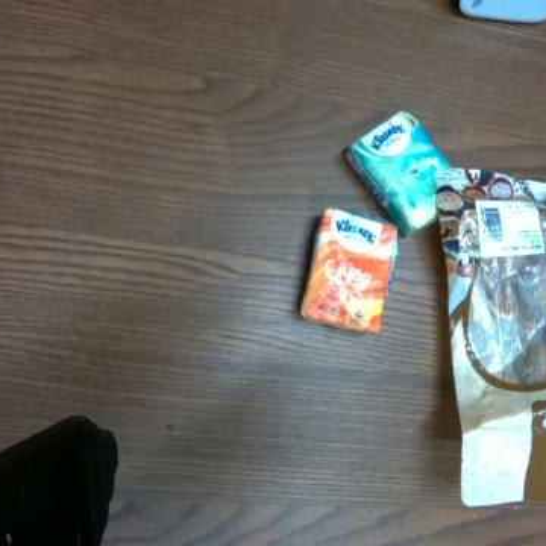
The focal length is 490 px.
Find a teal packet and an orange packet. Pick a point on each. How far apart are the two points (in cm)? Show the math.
Teal packet: at (395, 158), depth: about 33.8 cm
Orange packet: at (355, 255), depth: about 31.9 cm
Offset across the image: about 7.3 cm
Depth offset = 33.8 - 31.9 = 1.9 cm
Distance = sqrt(offset across the image^2 + depth offset^2) = sqrt(7.3^2 + 1.9^2) = 7.5 cm
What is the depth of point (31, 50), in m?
0.320
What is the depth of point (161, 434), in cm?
30.8
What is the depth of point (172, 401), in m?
0.312
